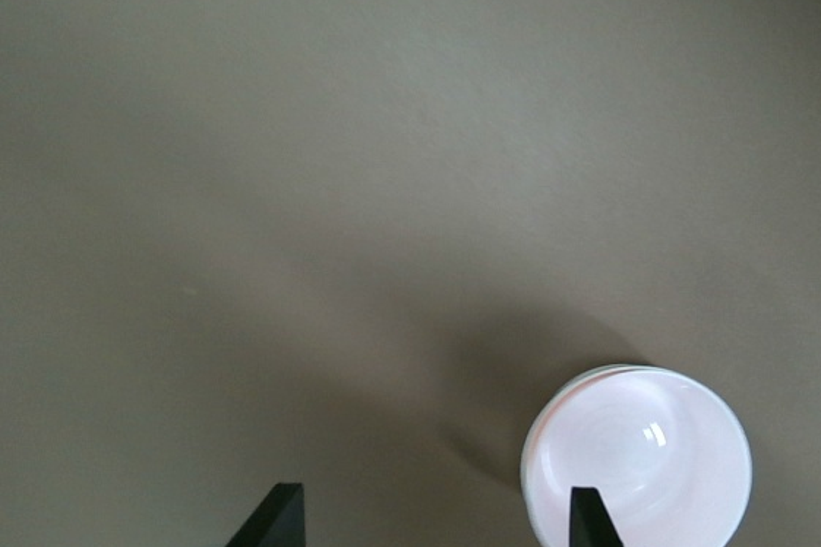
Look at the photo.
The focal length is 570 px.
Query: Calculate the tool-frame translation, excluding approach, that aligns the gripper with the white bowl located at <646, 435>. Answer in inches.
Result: right by 4.6in / down by 1.6in
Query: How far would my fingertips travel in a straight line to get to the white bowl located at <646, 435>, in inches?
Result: ~8.6in
